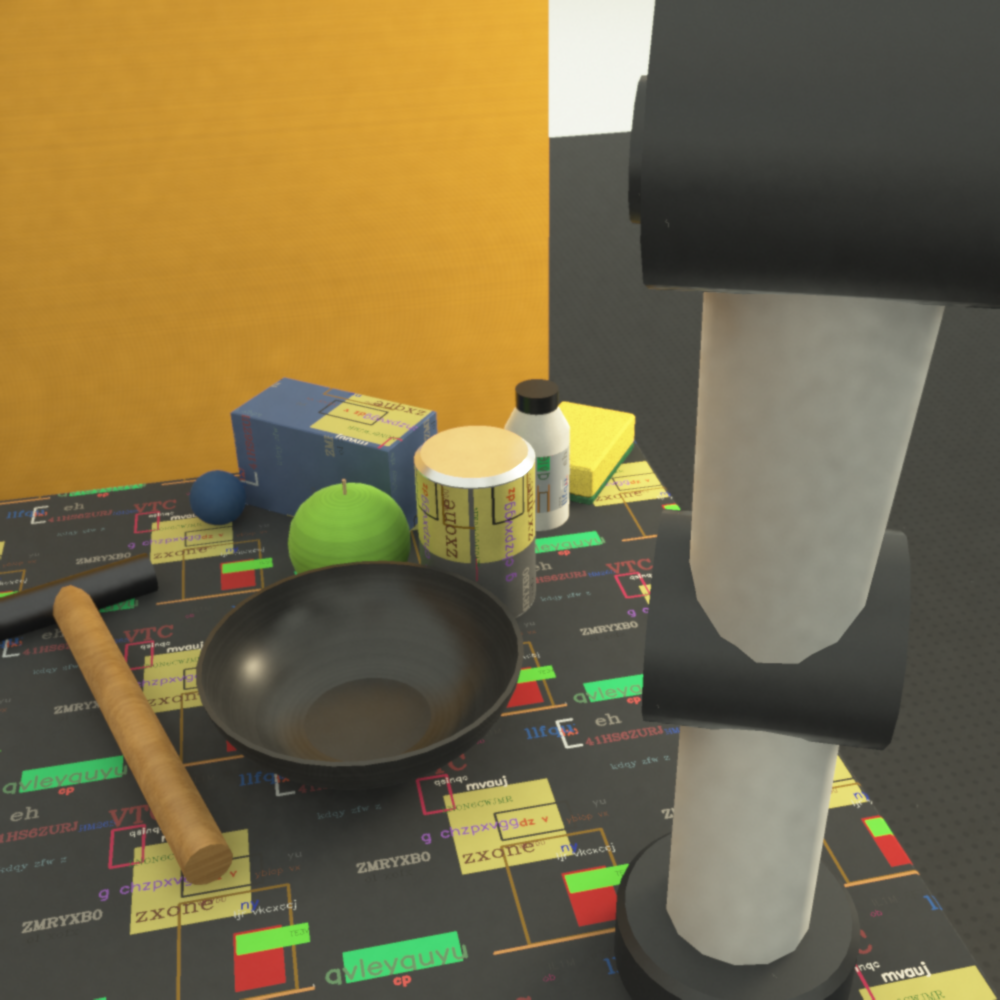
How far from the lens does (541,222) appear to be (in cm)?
121.9

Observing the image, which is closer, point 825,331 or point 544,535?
point 825,331

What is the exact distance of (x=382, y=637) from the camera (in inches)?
29.31

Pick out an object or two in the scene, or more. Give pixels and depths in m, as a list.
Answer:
- bowl [360,673]: 0.730 m
- bottle [548,447]: 0.836 m

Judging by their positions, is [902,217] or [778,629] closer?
[902,217]

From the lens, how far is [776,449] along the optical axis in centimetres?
33.3

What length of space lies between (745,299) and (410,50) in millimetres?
896

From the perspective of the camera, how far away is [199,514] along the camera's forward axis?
866 mm

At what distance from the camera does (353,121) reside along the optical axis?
44.48 inches

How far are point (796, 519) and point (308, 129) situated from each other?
0.885 m

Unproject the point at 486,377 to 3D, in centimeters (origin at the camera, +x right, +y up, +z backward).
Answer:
(-1.4, 13.0, -129.3)

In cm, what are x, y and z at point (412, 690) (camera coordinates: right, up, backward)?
(-5.1, -11.2, -71.6)

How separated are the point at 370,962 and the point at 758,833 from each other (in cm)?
19.9

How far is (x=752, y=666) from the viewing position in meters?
0.423

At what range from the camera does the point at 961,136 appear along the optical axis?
0.243 m

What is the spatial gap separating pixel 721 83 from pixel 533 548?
1.751 feet

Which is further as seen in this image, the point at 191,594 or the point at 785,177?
the point at 191,594

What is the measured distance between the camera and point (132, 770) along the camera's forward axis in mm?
648
